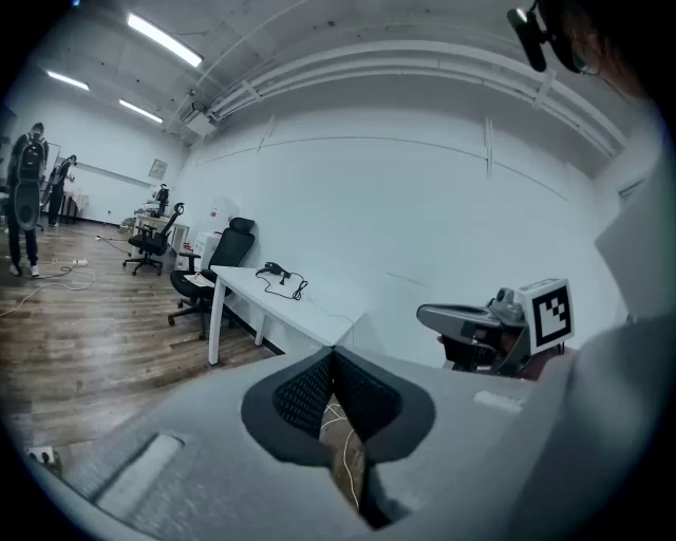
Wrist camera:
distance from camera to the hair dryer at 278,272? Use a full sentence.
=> The hair dryer at 278,272 sits 4.1 ft from the camera.
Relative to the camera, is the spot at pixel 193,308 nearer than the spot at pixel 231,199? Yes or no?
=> Yes
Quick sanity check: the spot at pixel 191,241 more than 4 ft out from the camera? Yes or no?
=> Yes
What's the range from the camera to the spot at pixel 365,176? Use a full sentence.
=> In camera coordinates, the spot at pixel 365,176 has a depth of 3.8 ft.
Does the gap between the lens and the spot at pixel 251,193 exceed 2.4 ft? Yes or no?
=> Yes
